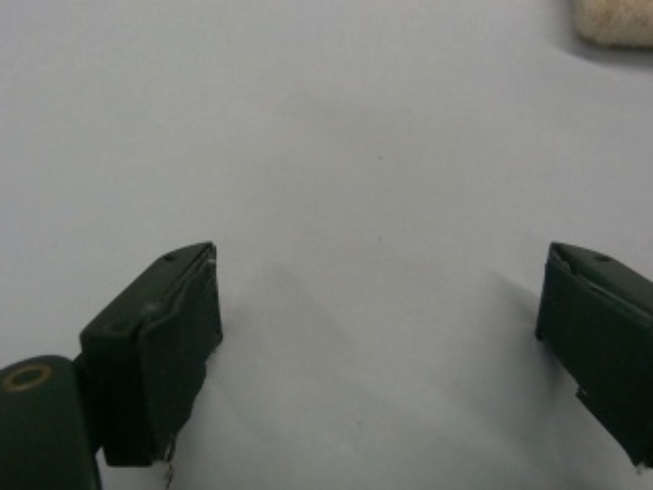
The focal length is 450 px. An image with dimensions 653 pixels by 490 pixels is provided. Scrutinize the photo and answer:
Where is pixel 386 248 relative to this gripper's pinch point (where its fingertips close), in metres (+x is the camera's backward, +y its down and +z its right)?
(-0.003, -0.006, 0.003)

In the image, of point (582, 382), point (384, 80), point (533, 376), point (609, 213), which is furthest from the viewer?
point (384, 80)

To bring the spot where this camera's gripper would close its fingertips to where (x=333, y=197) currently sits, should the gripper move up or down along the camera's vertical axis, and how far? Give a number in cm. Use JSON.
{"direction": "up", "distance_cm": 2.0}

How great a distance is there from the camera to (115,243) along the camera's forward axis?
0.388 ft

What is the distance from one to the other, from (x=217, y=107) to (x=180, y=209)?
39mm

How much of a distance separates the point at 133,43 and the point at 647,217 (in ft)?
0.571

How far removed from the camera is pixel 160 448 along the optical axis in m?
0.066

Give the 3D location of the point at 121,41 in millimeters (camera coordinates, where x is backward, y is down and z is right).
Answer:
(-160, -72, -73)

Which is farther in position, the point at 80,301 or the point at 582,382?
the point at 80,301

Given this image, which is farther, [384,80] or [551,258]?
[384,80]

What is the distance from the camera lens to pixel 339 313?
0.107 metres

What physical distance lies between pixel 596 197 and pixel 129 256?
0.419 ft

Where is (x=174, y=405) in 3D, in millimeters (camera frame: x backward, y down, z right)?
(-70, 25, -24)

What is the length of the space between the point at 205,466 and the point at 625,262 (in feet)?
0.367

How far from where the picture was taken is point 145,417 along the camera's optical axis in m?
0.063

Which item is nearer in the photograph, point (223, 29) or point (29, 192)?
point (29, 192)

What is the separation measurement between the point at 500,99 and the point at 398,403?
0.101m

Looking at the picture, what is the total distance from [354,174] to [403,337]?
4.9 cm

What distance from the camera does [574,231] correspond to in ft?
0.380

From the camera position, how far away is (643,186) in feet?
0.402

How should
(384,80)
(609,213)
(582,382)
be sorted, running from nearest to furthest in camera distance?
1. (582,382)
2. (609,213)
3. (384,80)

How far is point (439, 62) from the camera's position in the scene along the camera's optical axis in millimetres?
149

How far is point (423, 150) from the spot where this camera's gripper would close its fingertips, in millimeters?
42

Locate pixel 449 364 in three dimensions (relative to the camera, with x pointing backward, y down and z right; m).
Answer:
(-0.100, 0.027, 0.028)

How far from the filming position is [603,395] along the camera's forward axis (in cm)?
7.1

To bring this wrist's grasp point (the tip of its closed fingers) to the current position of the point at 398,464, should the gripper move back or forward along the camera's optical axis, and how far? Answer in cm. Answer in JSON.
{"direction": "back", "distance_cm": 2.2}

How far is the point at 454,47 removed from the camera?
6.03 inches
